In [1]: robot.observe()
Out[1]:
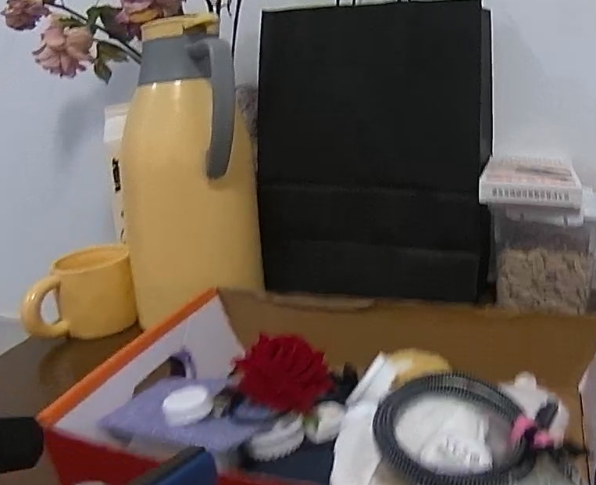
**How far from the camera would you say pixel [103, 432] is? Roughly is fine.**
34 cm

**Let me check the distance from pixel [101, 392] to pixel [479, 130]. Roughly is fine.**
42 cm

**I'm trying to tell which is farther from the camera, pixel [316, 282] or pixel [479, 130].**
Pixel [316, 282]

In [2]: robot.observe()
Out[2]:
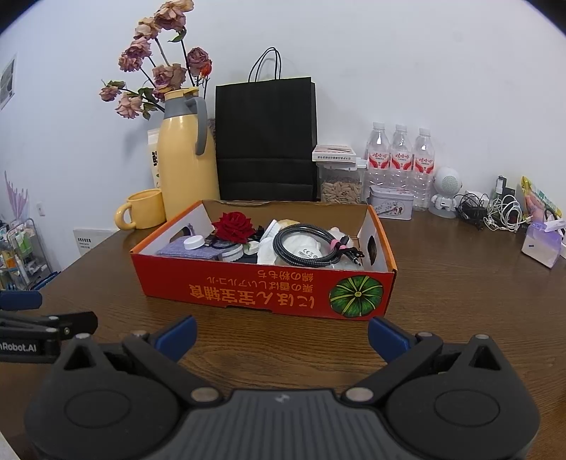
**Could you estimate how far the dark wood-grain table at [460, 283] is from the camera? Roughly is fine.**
35 cm

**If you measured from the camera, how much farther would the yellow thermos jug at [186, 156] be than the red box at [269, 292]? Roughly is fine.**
22 cm

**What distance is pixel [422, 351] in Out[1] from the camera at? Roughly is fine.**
45 cm

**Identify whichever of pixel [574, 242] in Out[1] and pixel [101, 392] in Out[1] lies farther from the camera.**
Pixel [574, 242] in Out[1]

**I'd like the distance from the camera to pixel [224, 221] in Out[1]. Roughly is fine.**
56 cm

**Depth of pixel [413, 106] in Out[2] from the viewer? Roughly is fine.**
57 cm

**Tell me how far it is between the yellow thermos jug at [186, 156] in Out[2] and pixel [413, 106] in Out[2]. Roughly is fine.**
60 cm

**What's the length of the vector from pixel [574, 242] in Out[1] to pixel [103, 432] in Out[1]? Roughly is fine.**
46 cm

